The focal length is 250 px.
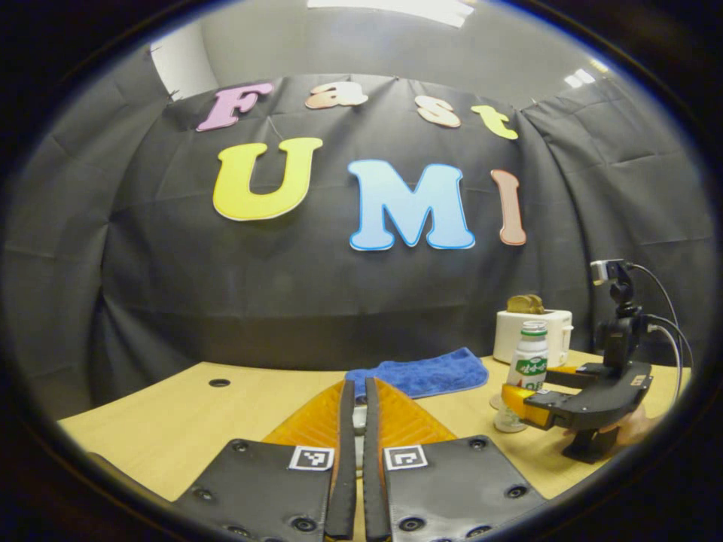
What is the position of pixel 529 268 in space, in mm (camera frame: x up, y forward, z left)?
(14, 709, -592)

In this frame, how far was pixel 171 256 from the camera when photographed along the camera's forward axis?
0.554m

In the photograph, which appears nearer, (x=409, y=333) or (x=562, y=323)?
(x=562, y=323)

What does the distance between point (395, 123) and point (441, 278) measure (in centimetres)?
61.1

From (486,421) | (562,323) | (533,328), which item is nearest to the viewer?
(533,328)

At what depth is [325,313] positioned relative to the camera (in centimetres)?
62.4

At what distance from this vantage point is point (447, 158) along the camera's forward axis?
26.98 inches

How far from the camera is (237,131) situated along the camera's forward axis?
2.059ft

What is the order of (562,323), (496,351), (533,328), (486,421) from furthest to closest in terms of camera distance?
1. (496,351)
2. (562,323)
3. (486,421)
4. (533,328)

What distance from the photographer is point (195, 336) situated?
58.6cm

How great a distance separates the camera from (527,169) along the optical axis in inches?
28.29

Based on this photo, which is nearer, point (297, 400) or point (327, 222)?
point (297, 400)

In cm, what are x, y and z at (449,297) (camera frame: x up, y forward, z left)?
(-8.5, 65.9, -24.9)

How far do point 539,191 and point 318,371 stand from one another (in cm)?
107.4

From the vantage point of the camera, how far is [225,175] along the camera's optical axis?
598 millimetres

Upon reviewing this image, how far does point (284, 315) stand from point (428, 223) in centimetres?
48.9

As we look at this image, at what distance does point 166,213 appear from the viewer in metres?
0.548

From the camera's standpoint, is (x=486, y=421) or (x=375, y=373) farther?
(x=375, y=373)

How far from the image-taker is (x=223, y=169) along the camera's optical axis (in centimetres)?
59.9

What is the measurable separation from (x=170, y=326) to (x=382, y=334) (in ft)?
2.138

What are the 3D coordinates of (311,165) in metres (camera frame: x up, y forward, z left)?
(0.349, 0.642, 0.145)

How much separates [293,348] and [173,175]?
2.455 ft

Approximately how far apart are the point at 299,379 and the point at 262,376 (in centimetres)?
10.6
